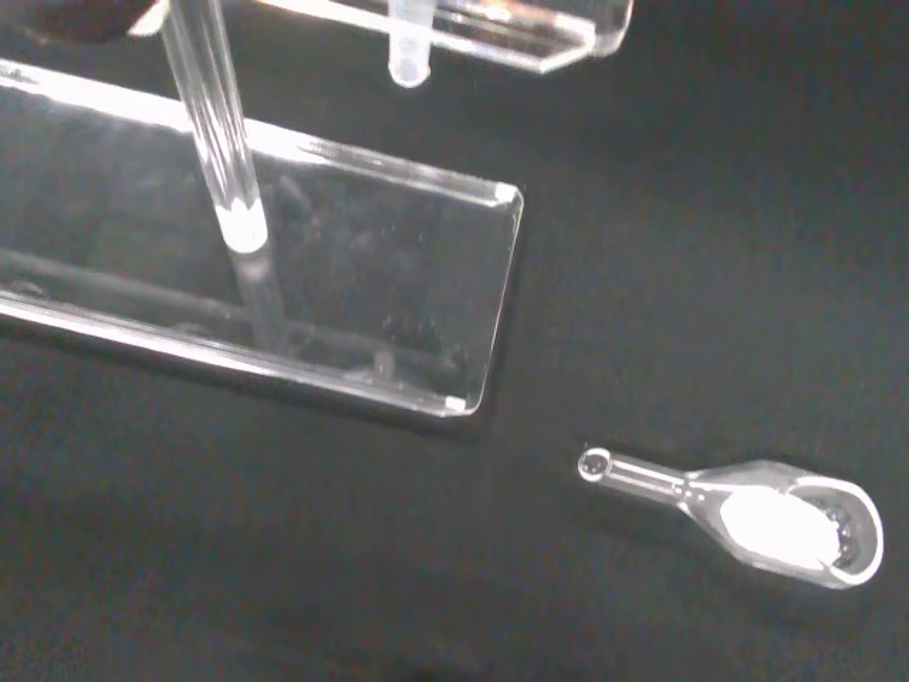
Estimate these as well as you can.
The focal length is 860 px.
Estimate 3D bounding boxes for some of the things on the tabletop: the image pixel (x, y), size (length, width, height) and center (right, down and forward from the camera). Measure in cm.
clear glass spoon: [787, 520]; [10.4, 3.3, 2.3]; [9.6, 5.7, 30.2] cm

